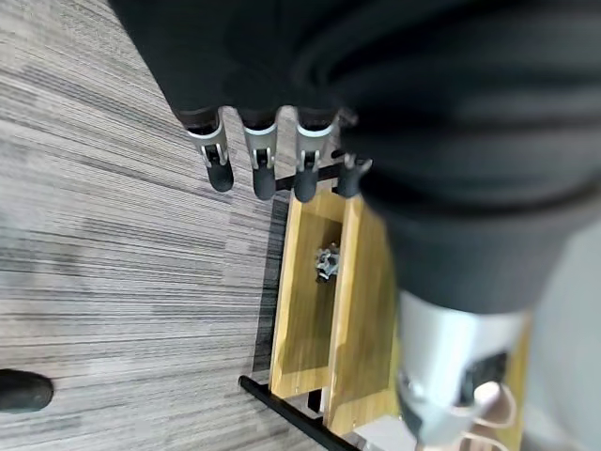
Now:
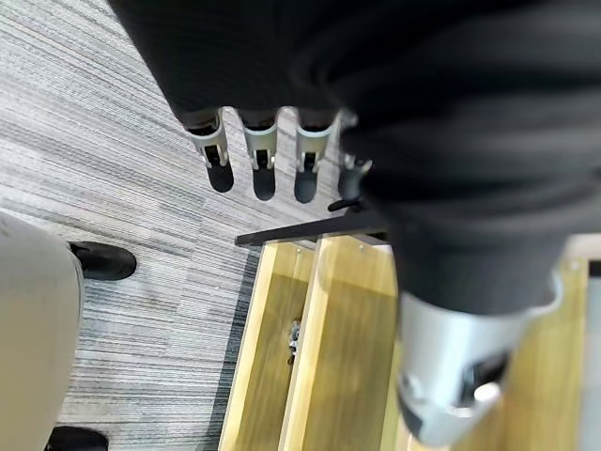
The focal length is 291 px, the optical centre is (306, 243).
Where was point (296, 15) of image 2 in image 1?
on the gripper
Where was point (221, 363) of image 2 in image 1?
[261, 288]
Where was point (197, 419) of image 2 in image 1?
[248, 332]
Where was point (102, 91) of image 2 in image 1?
hidden
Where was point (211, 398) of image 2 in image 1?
[256, 316]
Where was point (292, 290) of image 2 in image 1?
[315, 225]
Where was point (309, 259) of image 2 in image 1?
[328, 199]
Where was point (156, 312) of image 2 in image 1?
[210, 249]
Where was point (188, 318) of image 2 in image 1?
[234, 254]
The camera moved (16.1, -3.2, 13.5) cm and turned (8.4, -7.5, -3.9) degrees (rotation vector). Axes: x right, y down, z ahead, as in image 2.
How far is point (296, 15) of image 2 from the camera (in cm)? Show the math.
Match in image 1: it moves with the camera, so can't triangulate
Depth by eye ≈ 4.9 cm
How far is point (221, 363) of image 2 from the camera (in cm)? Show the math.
Match in image 1: (261, 288)
Lens distortion: small
With the camera's turn undone = (261, 288) rotated by (-8.4, 7.5, 3.9) degrees = (294, 330)
Shift in x = 294 - 221 = 73 px
Pixels from centre = 294 - 306 = -12 px
Depth = (focal length · move right - pixels from centre · move ahead) / shift = (291 · 16.1 - (-12) · 13.5) / 73 = (4685.1 - (-162)) / 73 = 4847.1 / 73 = 66.4 cm
